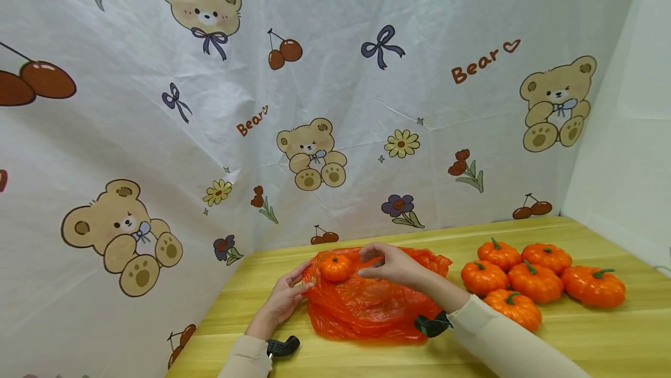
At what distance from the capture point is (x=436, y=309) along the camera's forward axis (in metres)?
0.470

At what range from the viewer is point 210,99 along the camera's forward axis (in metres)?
0.641

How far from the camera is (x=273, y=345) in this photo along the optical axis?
1.559 ft

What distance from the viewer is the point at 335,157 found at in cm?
71.1

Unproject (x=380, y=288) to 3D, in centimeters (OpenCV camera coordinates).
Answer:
(11.4, 26.2, 58.5)

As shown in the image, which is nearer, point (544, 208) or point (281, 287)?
point (281, 287)

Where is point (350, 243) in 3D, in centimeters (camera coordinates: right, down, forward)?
(5.7, 19.1, 77.8)

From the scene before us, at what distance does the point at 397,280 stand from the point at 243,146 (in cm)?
56.9

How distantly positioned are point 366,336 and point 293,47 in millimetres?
709

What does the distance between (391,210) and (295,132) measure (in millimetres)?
377

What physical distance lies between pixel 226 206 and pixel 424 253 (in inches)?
21.98

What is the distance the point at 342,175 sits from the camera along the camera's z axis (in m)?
0.723

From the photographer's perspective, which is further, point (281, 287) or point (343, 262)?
point (343, 262)

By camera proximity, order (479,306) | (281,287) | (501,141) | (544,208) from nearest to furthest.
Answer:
(479,306) < (281,287) < (501,141) < (544,208)

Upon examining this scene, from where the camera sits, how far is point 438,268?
1.766ft

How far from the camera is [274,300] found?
0.522 metres

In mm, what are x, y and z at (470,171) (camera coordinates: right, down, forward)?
(373, -54, 667)

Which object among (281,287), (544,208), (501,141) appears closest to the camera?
(281,287)

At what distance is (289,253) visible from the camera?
33.20 inches

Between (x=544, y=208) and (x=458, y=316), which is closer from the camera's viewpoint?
(x=458, y=316)

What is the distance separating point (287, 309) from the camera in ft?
1.800

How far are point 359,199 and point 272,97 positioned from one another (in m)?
0.397

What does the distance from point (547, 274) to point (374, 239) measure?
15.88 inches
